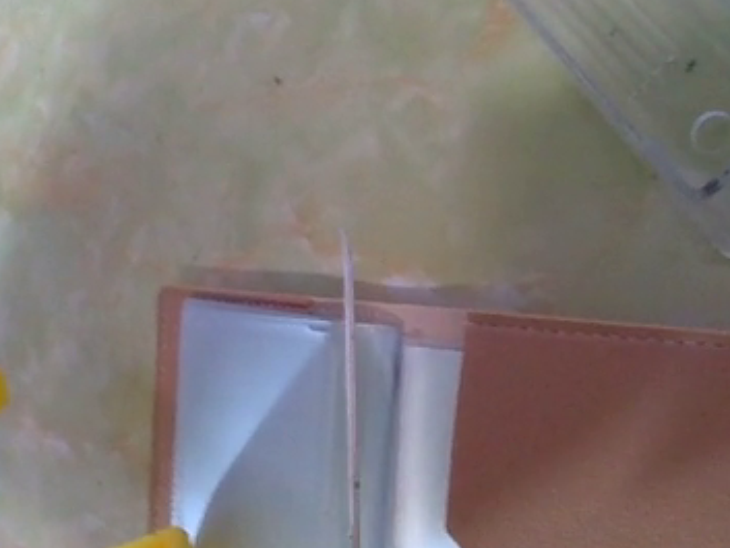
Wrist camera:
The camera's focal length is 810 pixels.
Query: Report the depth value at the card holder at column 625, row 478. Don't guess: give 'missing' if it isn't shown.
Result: about 136 mm
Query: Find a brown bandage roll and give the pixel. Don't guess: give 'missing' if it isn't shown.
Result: missing
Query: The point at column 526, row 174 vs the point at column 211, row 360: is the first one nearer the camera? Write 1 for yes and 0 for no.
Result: 1
